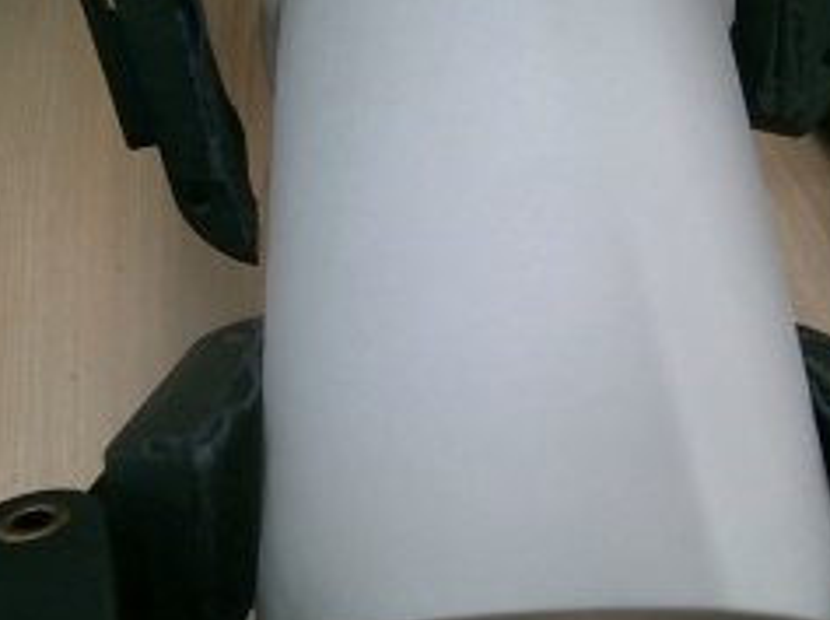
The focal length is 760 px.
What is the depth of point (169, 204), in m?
0.224
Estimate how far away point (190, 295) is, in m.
0.210
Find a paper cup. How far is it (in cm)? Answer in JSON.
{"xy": [555, 541], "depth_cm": 5.6}
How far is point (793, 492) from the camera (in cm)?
6.4
